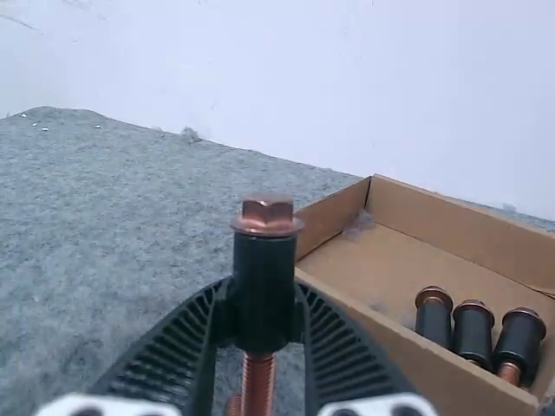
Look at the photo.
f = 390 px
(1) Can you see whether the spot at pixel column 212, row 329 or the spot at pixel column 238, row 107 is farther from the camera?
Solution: The spot at pixel column 238, row 107
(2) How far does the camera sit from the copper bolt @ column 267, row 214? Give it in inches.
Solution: Approximately 4.2 in
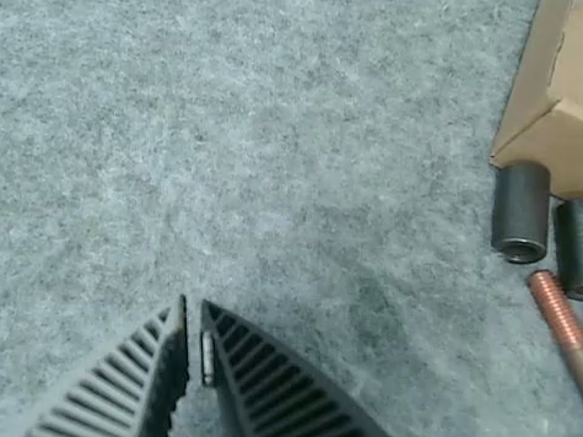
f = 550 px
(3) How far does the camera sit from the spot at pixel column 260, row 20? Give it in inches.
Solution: Approximately 9.3 in
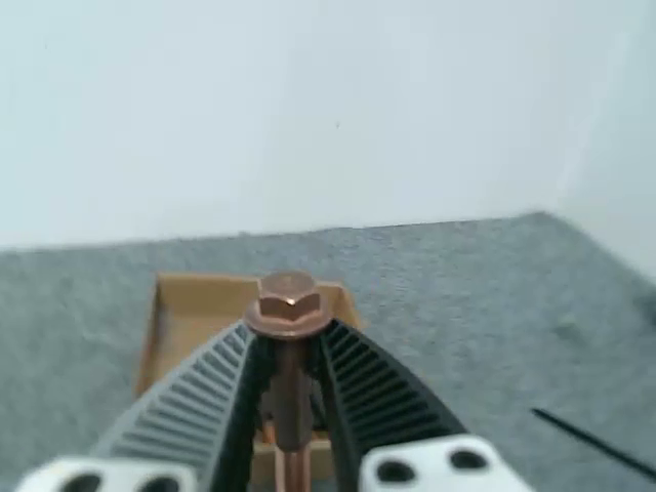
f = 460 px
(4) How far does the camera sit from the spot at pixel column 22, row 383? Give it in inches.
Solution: Approximately 12.7 in
